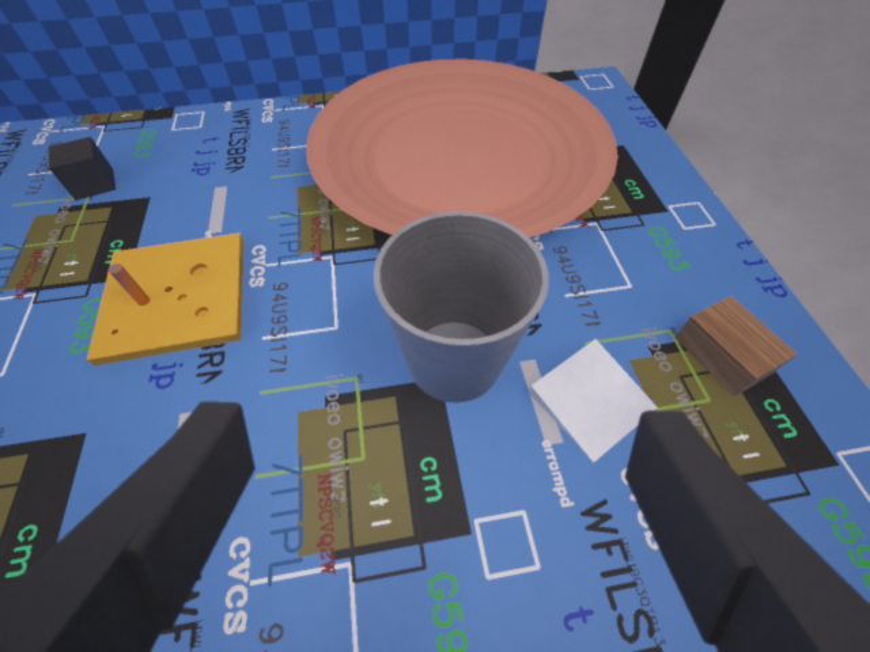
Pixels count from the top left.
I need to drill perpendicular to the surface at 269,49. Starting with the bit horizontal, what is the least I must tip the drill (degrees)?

0

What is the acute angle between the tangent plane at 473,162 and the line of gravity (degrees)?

90

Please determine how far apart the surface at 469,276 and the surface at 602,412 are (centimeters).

11.1

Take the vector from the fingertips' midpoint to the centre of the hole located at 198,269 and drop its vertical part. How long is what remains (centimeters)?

24.4

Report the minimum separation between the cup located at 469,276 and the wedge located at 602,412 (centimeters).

1.9

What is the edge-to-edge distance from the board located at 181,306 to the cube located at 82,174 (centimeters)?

8.6

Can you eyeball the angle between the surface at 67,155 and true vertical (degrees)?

90

